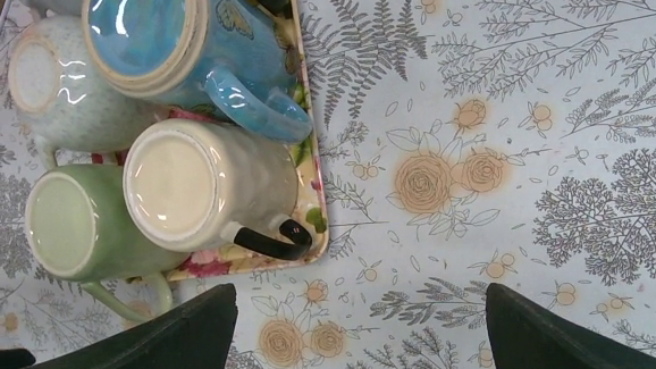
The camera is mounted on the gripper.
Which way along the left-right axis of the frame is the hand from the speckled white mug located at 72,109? right
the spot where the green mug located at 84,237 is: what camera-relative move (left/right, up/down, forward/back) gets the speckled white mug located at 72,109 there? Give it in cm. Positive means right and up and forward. [+1.3, -8.7, -0.7]
